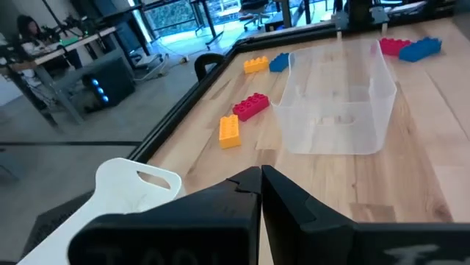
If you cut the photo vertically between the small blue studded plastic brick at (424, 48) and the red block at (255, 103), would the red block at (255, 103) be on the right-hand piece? No.
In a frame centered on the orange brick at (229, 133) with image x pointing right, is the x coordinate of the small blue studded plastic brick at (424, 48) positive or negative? Positive.
